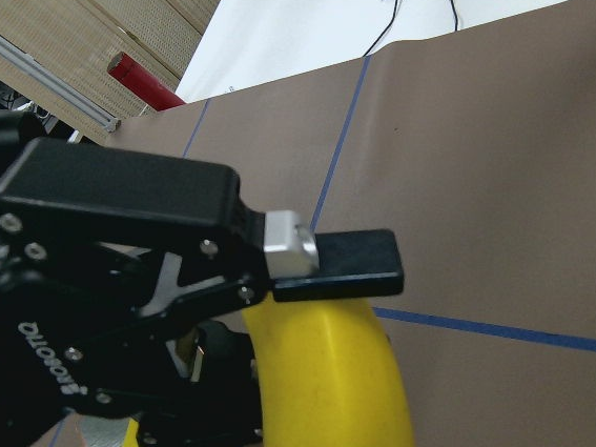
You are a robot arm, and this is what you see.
Tell me the distance from the viewpoint to the point at 571,232. I need it in inches.

17.4

How far does the point at 32,29 lie from the point of view of this shot in inches?

61.7

What is the depth value of the point at 580,201 in inches?

17.7

Roughly how far is the point at 32,29 from the point at 571,232 in the actual scene in inches?

67.4

Of the point at 592,13 and the point at 136,399, which has the smaller depth?

point at 136,399

Estimate the camera's range to the point at 231,184. I need it in inches.

5.2

camera to the point at 27,425 distance pls
I need it in inches.

6.8

